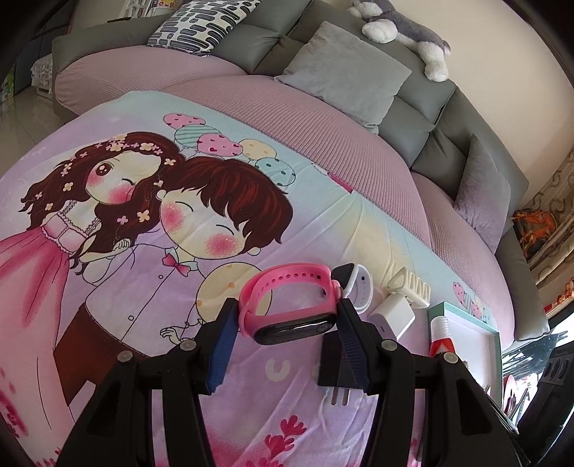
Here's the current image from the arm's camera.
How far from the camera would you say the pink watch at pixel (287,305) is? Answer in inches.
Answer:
7.5 in
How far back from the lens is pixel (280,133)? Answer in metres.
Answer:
0.377 m
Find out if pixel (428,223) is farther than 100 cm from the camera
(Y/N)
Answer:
N
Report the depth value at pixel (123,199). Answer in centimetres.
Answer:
16.7 cm
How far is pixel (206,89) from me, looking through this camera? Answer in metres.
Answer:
0.385 m
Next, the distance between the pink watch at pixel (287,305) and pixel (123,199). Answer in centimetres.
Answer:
18.7 cm
